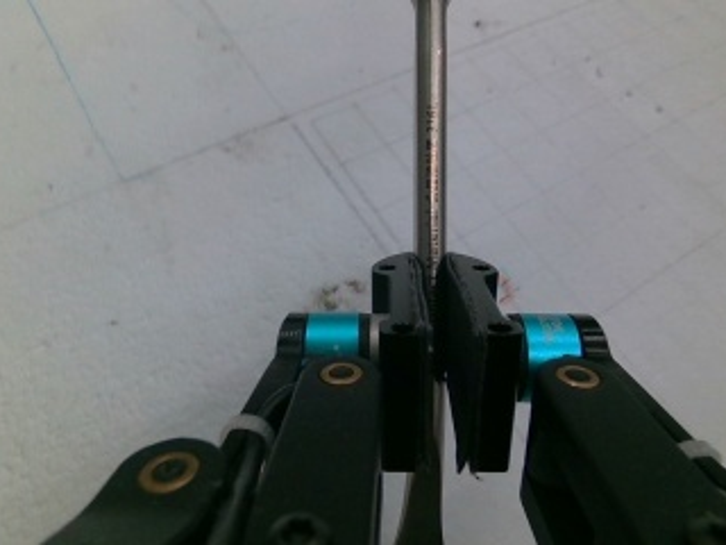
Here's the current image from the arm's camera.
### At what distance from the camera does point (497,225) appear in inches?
I'd estimate 6.9 inches.

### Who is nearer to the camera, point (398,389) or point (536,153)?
The nearer one is point (398,389).

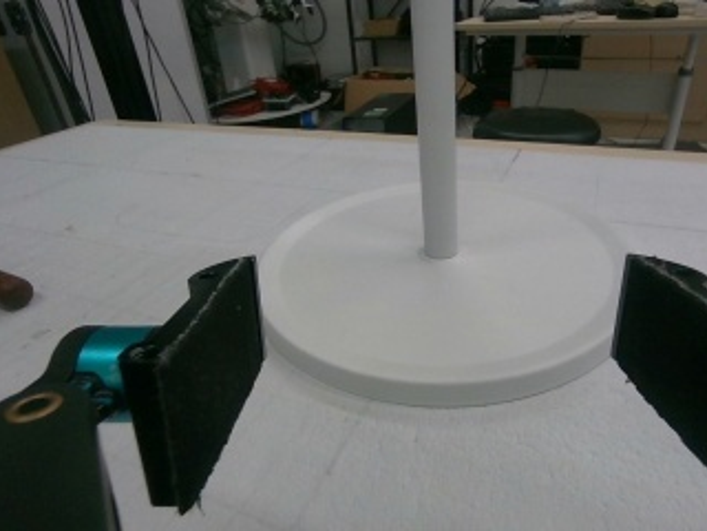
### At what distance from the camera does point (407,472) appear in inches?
I'd estimate 6.5 inches.

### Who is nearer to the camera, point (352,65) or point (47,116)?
The nearer one is point (47,116).

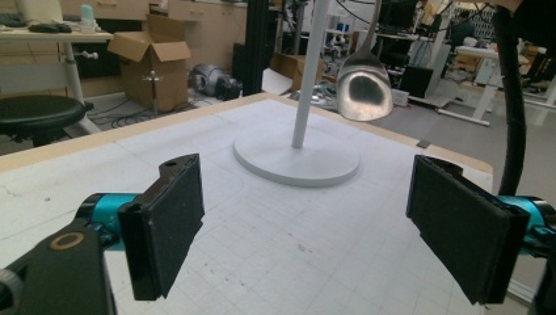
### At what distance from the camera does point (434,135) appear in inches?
I'd estimate 100.7 inches.

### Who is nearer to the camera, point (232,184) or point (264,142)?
The nearer one is point (232,184).

